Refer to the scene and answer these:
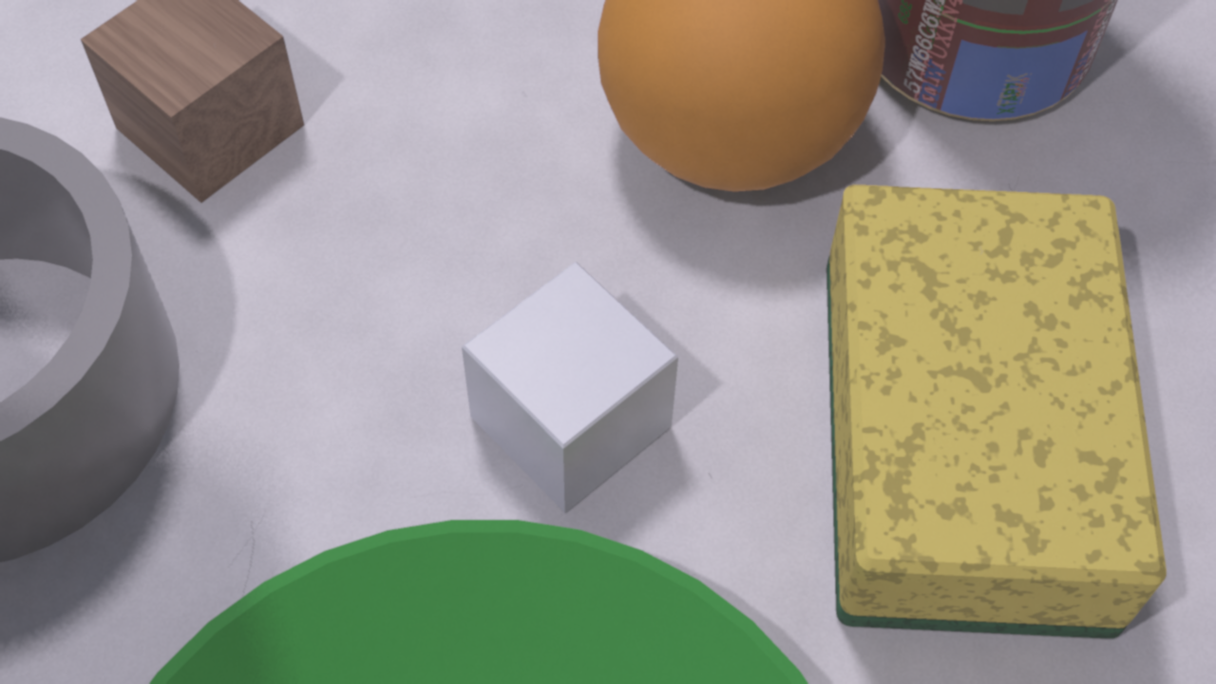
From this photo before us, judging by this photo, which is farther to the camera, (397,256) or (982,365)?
(397,256)

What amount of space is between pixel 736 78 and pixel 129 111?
0.156 meters

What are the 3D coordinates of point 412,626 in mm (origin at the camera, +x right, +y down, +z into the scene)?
(-42, 61, 346)

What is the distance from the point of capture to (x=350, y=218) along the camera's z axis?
1.363 ft

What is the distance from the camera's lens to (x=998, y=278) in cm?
36.7

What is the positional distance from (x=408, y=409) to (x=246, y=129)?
3.43 inches

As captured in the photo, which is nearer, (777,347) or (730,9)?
(730,9)

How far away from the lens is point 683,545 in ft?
1.214

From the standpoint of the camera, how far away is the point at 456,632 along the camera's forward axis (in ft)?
1.138

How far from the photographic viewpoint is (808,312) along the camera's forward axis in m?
0.403

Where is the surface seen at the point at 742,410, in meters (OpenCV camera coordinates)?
(0.032, 0.017, 0.388)

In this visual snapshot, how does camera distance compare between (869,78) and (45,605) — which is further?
(869,78)

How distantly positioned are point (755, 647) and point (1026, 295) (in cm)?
10.2

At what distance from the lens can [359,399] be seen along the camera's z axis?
1.275 ft

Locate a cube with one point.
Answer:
[570, 385]

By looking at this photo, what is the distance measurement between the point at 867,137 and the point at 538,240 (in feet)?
0.308

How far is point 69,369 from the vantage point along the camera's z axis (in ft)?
1.105

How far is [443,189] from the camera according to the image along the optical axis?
421 mm
